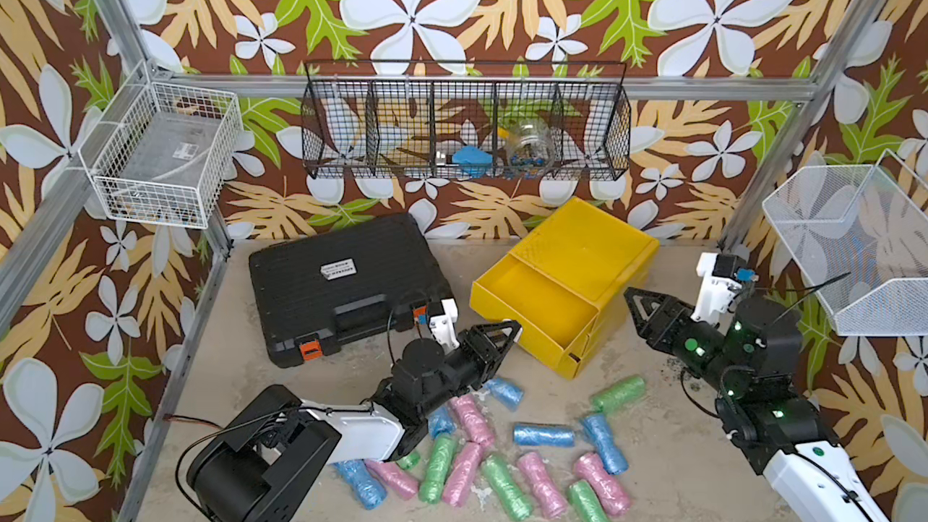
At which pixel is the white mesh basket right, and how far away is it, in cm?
(880, 251), 83.0 cm
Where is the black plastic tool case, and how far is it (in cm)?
(319, 294), 105.7 cm
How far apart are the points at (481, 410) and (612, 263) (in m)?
0.348
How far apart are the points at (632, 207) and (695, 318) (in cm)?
59.2
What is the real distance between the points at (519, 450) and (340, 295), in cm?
45.2
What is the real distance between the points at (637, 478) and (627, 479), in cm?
2.3
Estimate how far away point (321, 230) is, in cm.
124.2
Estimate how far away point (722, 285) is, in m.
0.660
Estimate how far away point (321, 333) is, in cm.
98.8
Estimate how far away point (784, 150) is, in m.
1.052
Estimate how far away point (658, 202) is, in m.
1.187
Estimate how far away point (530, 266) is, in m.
0.888
